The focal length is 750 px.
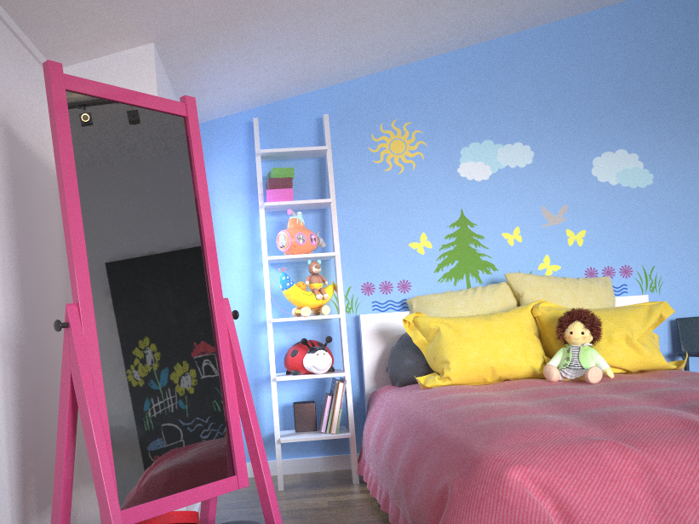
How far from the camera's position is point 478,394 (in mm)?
2942

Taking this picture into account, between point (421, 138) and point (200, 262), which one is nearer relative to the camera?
point (200, 262)

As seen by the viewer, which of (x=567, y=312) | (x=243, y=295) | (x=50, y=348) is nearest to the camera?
(x=50, y=348)

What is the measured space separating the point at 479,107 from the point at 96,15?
2285mm

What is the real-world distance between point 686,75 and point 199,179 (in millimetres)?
3183

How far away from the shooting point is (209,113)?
3845 millimetres

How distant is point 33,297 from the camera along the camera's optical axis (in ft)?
7.41

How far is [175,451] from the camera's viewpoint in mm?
1922

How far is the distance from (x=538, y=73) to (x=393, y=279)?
1358 mm

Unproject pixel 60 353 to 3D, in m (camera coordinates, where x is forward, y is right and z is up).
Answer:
(2.51, -0.98, -0.31)

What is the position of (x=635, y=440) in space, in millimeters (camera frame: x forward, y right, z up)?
(2020, 763, -476)

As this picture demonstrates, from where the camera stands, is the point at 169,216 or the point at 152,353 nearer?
the point at 152,353

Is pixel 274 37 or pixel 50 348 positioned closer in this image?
pixel 50 348

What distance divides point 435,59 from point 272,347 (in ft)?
5.81

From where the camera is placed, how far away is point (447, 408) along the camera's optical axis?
8.99ft

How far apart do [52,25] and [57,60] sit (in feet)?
0.92

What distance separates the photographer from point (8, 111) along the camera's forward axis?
218 cm

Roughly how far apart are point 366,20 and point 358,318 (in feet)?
4.92

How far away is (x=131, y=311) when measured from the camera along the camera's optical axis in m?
1.90

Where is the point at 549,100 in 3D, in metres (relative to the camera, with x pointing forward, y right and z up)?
(4.18, 1.07, 0.86)

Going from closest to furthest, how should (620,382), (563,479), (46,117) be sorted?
(563,479) < (46,117) < (620,382)

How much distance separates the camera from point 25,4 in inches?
86.5

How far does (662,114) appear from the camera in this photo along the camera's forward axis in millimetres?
4248
